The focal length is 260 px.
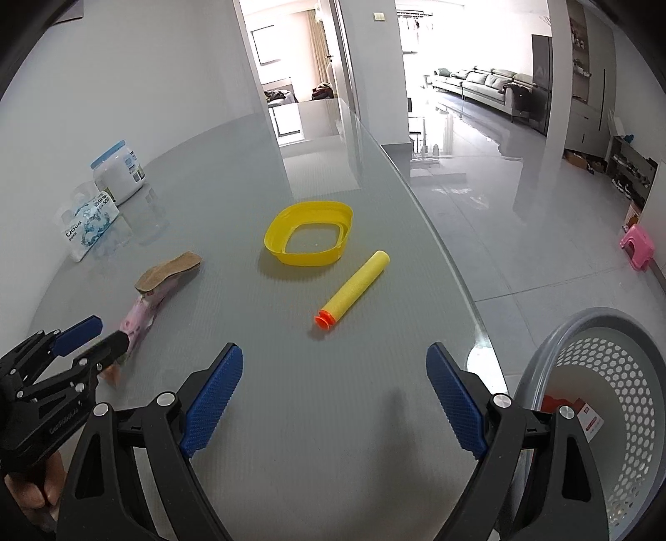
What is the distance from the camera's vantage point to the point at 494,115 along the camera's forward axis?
2.974 metres

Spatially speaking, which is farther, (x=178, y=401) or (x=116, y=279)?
(x=116, y=279)

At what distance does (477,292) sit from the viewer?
1.023 metres

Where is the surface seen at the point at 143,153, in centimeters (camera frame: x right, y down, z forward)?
(-109.6, -75.2, 102.2)

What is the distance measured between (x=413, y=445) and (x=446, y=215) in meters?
1.505

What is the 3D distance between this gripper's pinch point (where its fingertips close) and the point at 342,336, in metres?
0.031

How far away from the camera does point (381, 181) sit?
280mm

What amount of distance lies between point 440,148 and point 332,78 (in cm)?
187.6

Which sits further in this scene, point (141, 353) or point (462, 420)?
point (141, 353)

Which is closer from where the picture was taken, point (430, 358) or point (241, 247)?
point (430, 358)

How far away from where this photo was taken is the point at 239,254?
0.232m

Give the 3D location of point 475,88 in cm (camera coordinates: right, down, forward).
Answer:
(264.1, -365.3, 314.8)

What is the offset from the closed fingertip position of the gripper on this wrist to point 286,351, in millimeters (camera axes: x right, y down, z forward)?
(-32, 7, 30)

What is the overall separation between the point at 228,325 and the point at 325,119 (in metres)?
0.567

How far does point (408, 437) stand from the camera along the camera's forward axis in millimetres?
113

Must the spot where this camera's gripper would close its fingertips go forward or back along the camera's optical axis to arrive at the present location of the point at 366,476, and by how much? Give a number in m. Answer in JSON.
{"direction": "back", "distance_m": 0.026}

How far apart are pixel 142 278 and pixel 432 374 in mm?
243

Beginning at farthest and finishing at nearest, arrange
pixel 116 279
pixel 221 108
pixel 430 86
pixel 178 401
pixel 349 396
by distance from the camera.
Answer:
pixel 430 86
pixel 221 108
pixel 116 279
pixel 349 396
pixel 178 401

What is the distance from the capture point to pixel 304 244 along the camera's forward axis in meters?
0.223

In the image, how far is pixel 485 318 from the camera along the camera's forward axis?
933 millimetres

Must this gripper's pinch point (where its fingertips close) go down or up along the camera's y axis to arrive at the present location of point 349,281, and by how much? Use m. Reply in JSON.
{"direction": "up", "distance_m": 0.038}

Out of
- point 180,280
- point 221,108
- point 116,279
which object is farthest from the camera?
point 221,108

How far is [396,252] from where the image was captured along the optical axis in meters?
0.201

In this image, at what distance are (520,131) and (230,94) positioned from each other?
366.1 centimetres

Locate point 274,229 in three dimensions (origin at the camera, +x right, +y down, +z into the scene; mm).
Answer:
(-53, -48, 219)

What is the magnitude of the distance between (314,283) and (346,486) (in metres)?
0.141

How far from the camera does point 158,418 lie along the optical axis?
5.7 centimetres
